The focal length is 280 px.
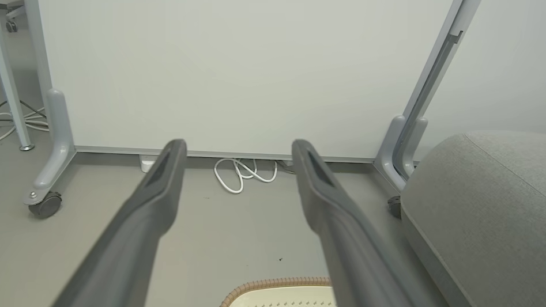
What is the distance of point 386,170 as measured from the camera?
927mm

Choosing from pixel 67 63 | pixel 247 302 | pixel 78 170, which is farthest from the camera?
pixel 78 170

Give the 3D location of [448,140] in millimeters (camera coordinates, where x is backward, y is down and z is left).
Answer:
(-631, -29, -376)

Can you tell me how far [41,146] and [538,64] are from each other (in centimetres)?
151.9

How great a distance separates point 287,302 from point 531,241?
0.374 m

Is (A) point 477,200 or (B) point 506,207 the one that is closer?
(B) point 506,207

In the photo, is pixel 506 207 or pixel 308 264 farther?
pixel 308 264

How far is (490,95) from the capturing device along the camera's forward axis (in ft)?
2.891

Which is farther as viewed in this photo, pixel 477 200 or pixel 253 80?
pixel 253 80

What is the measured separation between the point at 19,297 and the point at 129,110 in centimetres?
44.3

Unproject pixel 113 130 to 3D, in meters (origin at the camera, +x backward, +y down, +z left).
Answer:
(-0.717, -0.061, 0.427)

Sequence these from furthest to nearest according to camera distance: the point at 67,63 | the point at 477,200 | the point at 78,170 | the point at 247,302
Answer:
the point at 78,170 > the point at 67,63 > the point at 477,200 > the point at 247,302

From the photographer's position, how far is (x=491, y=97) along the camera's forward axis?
2.902 feet

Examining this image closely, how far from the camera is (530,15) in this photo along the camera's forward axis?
0.737m

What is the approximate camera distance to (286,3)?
2.016 ft

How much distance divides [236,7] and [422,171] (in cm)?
55.9

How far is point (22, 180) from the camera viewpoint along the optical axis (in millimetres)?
685

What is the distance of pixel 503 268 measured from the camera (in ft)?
1.551

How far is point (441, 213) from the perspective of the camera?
1.963 feet

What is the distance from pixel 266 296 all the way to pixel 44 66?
68.2 centimetres

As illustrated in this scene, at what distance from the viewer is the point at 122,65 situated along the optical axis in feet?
2.040

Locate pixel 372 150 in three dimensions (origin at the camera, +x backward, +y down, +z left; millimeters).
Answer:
(-932, -14, -315)

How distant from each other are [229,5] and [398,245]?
2.371ft
